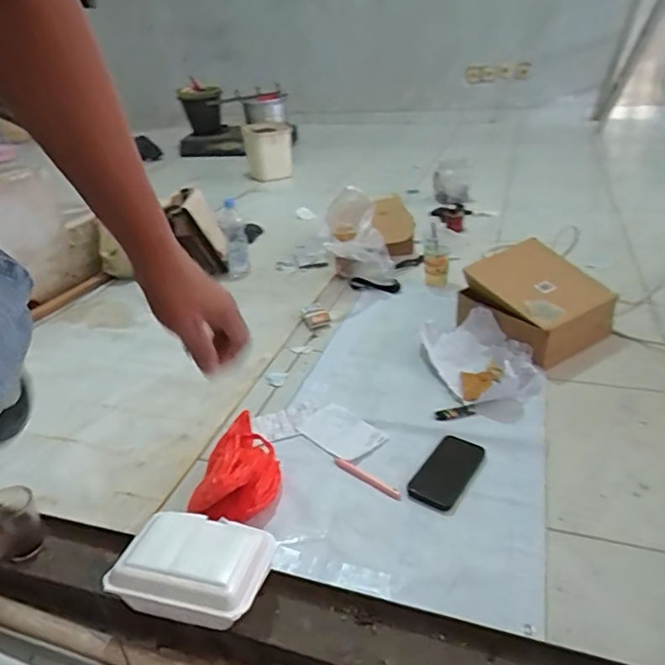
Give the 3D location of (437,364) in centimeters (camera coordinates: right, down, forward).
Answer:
(22.8, 7.0, 116.8)

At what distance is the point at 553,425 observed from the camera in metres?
1.015

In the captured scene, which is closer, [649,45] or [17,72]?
[17,72]

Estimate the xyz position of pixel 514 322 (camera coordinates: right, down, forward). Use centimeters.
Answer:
(38.9, -2.1, 115.6)

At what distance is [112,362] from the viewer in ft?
4.290

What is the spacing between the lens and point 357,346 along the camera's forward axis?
1.273 m

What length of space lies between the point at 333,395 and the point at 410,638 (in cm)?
53.1

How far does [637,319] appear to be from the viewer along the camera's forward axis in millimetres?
1324

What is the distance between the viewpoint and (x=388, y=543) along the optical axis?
801 millimetres

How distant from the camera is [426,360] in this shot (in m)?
1.188

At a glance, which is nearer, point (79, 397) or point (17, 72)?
point (17, 72)

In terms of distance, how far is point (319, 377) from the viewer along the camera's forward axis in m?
1.177

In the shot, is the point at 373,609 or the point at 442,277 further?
the point at 442,277

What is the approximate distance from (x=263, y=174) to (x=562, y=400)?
207.1 centimetres

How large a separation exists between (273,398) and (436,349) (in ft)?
1.223

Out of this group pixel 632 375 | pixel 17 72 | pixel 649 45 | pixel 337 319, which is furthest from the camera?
pixel 649 45

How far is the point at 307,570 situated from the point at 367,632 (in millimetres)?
141

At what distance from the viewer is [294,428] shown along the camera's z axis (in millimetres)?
1037

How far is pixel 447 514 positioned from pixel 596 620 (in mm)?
235

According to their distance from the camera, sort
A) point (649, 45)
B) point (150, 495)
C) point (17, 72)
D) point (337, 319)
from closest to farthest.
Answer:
point (17, 72)
point (150, 495)
point (337, 319)
point (649, 45)

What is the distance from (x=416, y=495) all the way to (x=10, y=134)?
1.358 metres

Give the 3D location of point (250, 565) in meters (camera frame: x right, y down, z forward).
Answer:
(-0.097, 0.277, 0.642)

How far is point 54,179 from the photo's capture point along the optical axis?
145.9 centimetres
